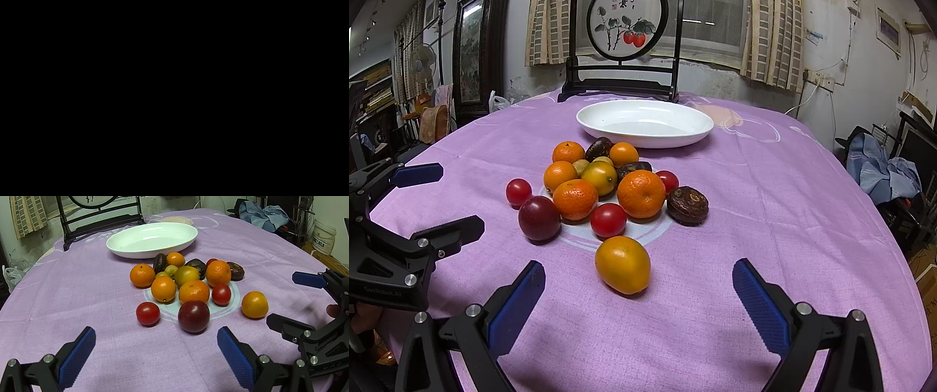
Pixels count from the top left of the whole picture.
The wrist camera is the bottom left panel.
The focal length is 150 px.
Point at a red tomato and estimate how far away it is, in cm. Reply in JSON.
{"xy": [148, 313], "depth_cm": 17.9}
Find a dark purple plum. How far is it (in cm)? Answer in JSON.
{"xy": [193, 316], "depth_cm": 15.6}
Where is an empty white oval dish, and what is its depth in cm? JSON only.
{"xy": [152, 243], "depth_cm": 41.1}
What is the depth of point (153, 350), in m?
0.16
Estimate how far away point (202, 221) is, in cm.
54.4
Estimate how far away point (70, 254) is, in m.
0.44
